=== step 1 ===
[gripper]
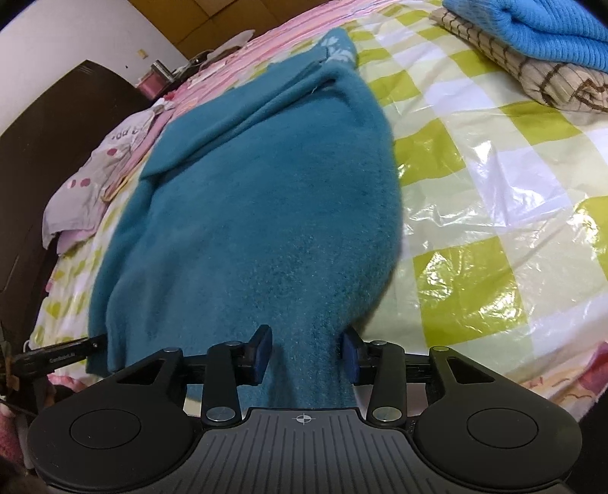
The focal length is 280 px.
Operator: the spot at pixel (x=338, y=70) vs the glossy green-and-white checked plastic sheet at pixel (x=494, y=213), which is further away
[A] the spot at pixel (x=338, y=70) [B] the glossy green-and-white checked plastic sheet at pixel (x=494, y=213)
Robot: [A]
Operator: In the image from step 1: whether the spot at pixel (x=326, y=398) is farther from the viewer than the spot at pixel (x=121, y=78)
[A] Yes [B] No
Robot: [B]
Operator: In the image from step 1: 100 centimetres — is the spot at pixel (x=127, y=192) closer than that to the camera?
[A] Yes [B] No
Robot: [A]
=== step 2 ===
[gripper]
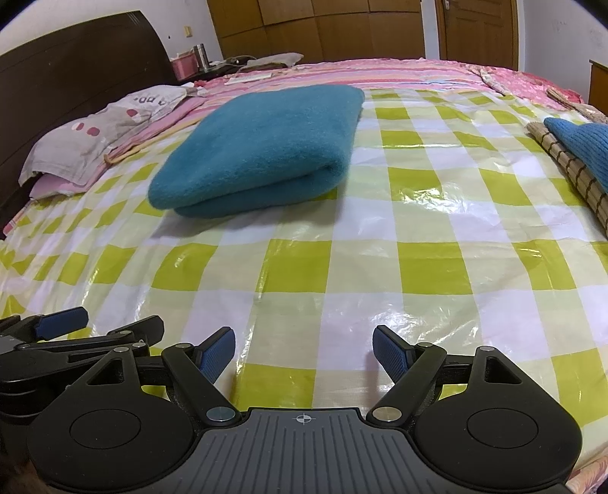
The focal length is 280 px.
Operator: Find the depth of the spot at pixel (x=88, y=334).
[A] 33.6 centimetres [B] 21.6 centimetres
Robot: [B]
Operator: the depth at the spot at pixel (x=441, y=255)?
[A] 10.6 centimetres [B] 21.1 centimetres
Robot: [B]
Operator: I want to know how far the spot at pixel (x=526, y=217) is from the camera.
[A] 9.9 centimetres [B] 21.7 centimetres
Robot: [B]
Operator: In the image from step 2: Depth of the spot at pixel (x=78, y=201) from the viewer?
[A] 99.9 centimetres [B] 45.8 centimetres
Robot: [B]
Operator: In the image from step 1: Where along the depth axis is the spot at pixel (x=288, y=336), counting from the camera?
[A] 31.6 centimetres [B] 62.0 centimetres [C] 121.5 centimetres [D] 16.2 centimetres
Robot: [D]
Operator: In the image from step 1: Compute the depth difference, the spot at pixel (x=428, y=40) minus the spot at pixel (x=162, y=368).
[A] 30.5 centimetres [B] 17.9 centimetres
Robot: [B]
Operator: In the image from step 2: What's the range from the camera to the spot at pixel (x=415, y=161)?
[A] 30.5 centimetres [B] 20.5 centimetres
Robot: [A]
